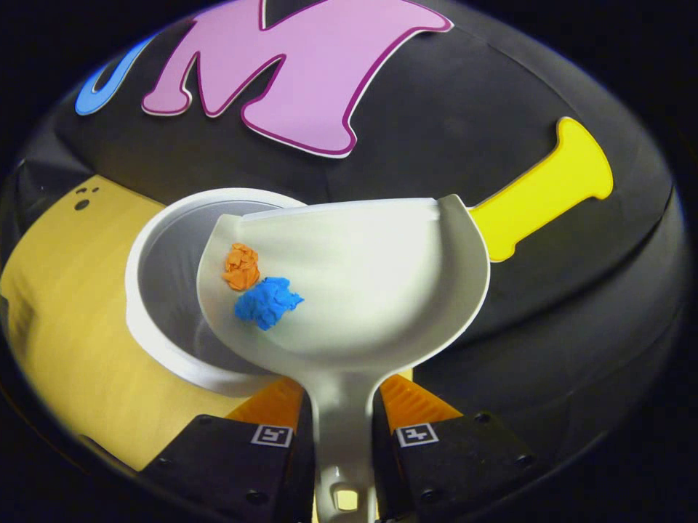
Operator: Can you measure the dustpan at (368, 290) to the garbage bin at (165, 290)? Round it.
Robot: 20 centimeters
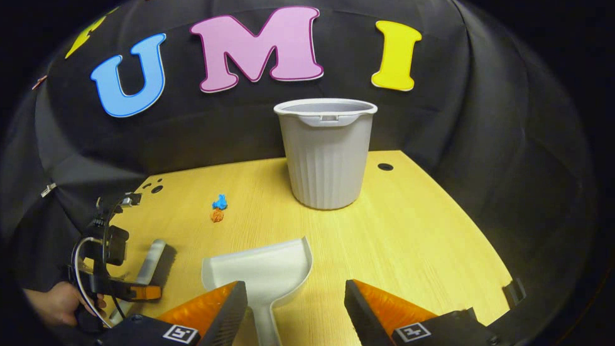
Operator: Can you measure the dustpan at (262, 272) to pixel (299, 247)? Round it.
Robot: 9 centimeters
